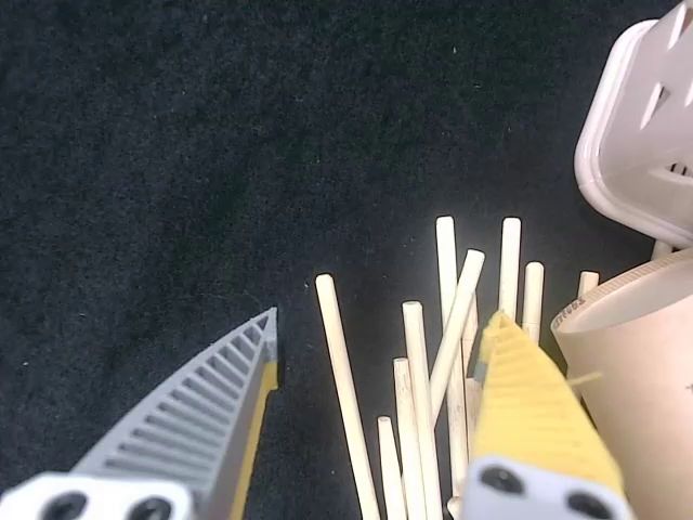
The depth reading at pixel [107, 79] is 16.7 centimeters.
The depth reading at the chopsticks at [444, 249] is 16.9 centimeters.
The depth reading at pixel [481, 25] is 17.4 centimeters.
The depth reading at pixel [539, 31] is 17.5 centimeters.
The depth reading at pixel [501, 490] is 8.2 centimeters.
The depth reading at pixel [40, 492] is 6.9 centimeters.
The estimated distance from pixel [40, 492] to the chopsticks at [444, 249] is 13.2 centimeters.
